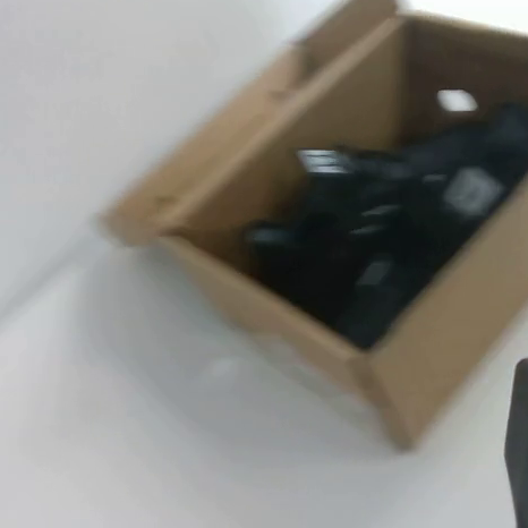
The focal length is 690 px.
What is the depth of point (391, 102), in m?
0.659
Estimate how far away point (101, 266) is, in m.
0.743
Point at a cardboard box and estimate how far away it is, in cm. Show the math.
Location: (358, 85)
Edge pixels: (256, 335), (498, 30)
Apparent size = sqrt((498 - 256)^2 + (335 - 30)^2) = 389 px
Real size ≈ 31.7 cm
Distance from the camera = focal length * real size / apparent size = 690 * 31.7 / 389 = 56.2 cm
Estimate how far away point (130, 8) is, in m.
0.688
